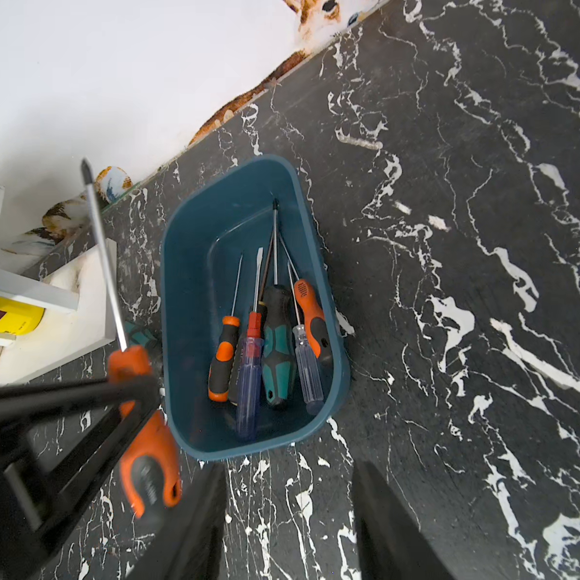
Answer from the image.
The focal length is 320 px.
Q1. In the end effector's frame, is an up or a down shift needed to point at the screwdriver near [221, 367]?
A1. You'd move down.

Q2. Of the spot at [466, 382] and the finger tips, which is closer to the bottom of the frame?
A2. The finger tips are closer to the bottom edge than the spot at [466, 382].

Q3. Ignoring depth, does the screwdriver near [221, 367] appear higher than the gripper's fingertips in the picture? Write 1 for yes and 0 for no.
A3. 1.

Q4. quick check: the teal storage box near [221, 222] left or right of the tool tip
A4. Left, as far as I can tell.

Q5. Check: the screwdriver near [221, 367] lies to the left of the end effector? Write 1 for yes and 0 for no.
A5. 1

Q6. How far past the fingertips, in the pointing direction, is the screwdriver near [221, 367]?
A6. Looks like 19.4 centimeters.

